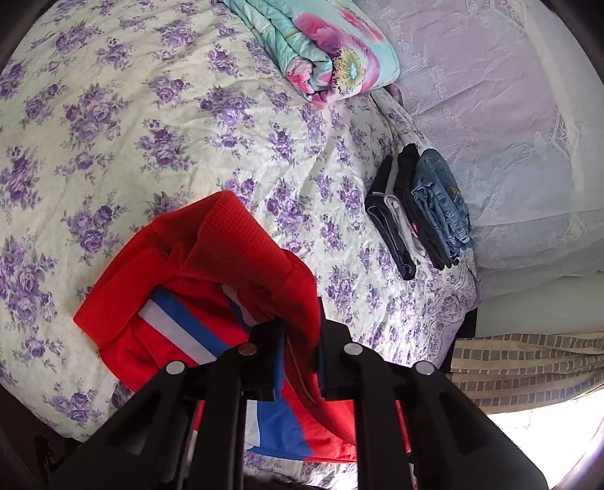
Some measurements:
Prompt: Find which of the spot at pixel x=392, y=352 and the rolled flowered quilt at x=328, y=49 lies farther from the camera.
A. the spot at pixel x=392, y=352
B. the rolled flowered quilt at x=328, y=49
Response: A. the spot at pixel x=392, y=352

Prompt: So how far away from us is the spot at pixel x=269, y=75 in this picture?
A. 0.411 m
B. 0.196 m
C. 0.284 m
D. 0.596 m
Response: C. 0.284 m

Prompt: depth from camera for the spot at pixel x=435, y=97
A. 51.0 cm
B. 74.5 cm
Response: A. 51.0 cm

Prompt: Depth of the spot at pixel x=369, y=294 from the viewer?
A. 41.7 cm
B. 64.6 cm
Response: A. 41.7 cm

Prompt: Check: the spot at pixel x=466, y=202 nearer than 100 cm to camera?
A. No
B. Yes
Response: B. Yes

